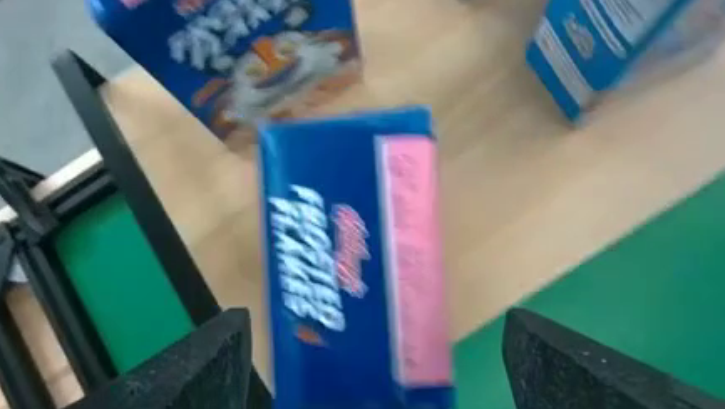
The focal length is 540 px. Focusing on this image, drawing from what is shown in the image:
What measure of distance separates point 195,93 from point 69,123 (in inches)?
47.94

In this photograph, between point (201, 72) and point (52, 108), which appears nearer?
point (201, 72)

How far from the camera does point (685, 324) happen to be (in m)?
0.37

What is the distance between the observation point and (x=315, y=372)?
116 millimetres

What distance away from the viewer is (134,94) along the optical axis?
0.26 m

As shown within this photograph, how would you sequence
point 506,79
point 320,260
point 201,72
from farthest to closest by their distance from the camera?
point 506,79
point 201,72
point 320,260

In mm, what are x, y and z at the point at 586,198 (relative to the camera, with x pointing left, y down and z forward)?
(-97, -2, 241)

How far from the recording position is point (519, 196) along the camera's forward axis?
0.24 meters

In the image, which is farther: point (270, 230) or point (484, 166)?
point (484, 166)

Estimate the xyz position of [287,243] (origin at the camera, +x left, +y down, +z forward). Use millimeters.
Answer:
(17, 9, 120)

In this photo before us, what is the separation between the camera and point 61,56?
236 millimetres

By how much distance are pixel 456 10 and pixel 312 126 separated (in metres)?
0.16

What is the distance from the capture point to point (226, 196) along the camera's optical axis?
0.817ft

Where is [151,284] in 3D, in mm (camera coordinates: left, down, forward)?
(147, 55, 367)

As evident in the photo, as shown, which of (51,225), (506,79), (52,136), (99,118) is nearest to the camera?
(99,118)

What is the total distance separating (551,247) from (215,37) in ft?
0.53

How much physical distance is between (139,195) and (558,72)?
6.98 inches

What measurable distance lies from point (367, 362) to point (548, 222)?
0.491 ft

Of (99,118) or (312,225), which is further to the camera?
(99,118)

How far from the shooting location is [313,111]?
25.6 cm

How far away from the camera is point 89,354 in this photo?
351mm

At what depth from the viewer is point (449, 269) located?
238mm

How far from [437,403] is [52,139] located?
133.6 centimetres
